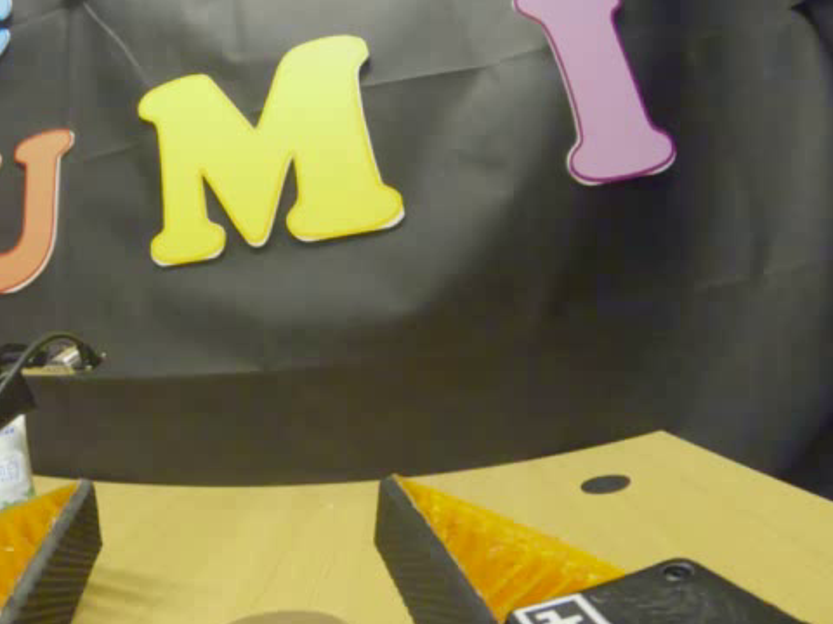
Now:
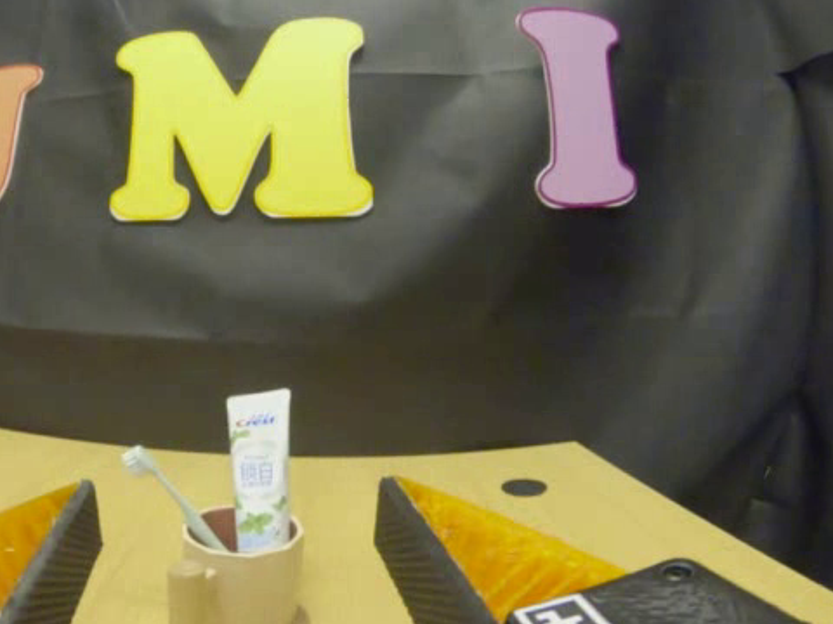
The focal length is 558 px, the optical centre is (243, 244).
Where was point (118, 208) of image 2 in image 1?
[159, 254]
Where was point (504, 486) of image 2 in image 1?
[584, 485]
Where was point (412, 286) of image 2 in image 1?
[461, 291]
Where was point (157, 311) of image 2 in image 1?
[211, 349]
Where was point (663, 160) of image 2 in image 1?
[697, 117]
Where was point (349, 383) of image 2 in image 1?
[415, 398]
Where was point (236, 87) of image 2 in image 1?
[254, 119]
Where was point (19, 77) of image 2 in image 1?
[53, 142]
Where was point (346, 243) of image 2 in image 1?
[385, 255]
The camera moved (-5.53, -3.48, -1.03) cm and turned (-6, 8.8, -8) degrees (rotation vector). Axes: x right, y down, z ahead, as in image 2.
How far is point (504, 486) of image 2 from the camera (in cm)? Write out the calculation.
Same point in image 1: (584, 485)
Lens distortion: too large to triangulate
Depth by eye ≈ 51.7 cm
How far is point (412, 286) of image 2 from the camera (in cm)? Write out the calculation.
Same point in image 1: (461, 291)
Lens distortion: too large to triangulate
Depth by eye ≈ 64.3 cm
